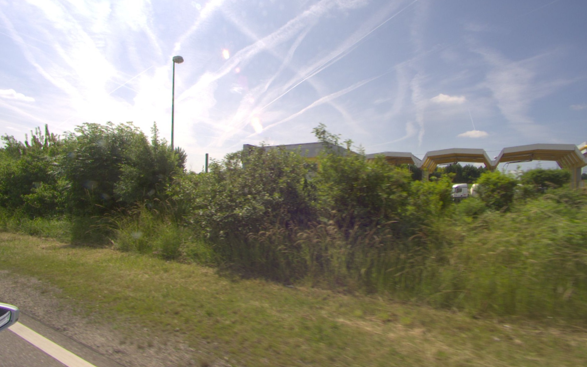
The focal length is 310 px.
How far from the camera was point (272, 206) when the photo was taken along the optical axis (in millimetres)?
7095

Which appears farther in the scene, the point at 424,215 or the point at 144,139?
the point at 144,139

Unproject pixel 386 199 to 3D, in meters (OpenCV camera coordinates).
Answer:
(1.69, 0.28, 5.61)

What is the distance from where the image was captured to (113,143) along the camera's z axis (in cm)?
1088

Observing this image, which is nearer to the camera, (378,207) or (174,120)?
(378,207)

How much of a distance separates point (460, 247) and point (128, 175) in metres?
9.28

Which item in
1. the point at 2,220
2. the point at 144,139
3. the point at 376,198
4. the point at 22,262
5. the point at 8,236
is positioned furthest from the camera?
the point at 2,220

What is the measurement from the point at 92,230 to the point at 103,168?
2.17 m

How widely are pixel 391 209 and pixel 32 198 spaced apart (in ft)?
45.0

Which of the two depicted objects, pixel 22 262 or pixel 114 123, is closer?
pixel 22 262

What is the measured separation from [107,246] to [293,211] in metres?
5.43

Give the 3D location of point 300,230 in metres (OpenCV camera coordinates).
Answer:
(0.14, 0.95, 6.48)

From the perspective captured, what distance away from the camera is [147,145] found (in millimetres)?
9968

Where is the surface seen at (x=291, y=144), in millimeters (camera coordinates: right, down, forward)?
(-145, -2821, 23559)

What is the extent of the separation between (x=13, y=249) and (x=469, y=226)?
10.8 m

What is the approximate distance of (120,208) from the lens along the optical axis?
9.24m

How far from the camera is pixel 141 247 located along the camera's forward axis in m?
7.83

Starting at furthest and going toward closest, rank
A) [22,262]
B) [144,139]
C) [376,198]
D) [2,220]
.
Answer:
[2,220], [144,139], [22,262], [376,198]

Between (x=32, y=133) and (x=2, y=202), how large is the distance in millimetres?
14160

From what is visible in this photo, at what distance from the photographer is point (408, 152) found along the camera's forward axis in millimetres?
24232

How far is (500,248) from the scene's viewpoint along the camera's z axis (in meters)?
4.75

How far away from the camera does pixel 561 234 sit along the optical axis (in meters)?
4.51

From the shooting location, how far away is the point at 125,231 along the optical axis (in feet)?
27.2
